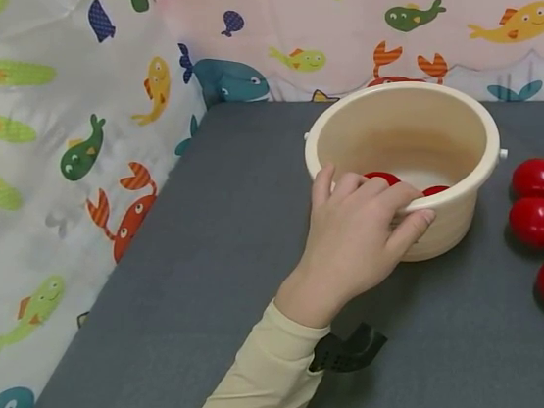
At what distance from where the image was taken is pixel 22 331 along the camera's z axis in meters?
0.556

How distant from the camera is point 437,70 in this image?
2.139 ft

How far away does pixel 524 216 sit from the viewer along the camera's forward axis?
48.0 cm

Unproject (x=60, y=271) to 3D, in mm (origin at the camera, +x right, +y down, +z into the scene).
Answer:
(-207, 73, 585)

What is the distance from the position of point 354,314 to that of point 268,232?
18.2cm

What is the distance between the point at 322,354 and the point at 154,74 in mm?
465

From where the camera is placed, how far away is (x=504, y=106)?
661 mm

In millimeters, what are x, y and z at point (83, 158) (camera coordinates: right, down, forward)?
(-201, -60, 606)

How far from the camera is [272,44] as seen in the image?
708 millimetres

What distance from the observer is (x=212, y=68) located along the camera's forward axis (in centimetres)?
80.3

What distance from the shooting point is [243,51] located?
29.30 inches

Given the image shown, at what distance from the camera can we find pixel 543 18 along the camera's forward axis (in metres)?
0.529

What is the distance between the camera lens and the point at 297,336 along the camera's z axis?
376 millimetres

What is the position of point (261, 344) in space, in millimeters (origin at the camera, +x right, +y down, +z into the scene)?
(-5, 115, 388)

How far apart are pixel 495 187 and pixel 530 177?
0.053 metres
